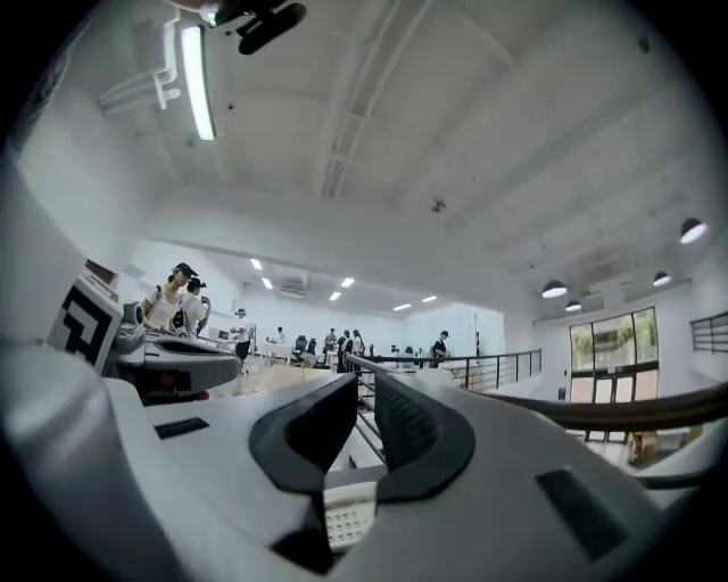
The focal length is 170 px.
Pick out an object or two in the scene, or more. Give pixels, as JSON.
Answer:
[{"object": "thin slit", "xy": [364, 381]}]

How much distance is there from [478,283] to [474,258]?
61.8cm

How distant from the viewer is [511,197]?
230.1 cm

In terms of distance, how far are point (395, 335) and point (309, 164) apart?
574.6 centimetres

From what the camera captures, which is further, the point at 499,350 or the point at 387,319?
the point at 387,319

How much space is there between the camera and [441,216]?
3133 millimetres

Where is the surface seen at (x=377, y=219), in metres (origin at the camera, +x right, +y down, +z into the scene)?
(0.202, -1.267, 2.919)

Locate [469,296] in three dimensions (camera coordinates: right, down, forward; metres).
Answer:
(2.352, 0.120, 3.550)

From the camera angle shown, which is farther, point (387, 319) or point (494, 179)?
point (387, 319)

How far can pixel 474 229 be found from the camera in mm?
3306

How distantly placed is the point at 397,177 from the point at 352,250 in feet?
4.500

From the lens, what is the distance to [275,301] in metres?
5.589

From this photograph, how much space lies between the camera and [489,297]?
12.543ft

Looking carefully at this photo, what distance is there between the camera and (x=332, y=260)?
2.547m

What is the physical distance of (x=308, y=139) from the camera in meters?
1.684

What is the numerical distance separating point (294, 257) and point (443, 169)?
257.9 cm

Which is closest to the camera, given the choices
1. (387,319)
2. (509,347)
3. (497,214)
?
(497,214)

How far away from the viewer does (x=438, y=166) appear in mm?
2094
